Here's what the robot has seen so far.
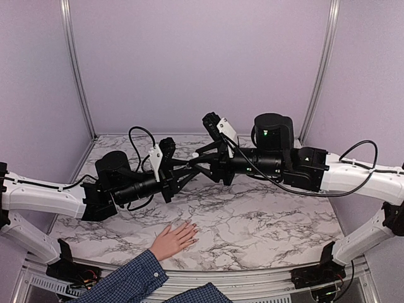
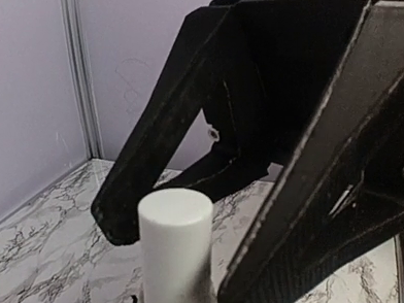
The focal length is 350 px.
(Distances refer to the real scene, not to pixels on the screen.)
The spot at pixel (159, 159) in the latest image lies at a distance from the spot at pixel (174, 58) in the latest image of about 3.3 cm.
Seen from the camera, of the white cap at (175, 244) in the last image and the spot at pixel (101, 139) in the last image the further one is the spot at pixel (101, 139) in the last image.
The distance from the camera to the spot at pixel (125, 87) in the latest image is 81.3 cm.
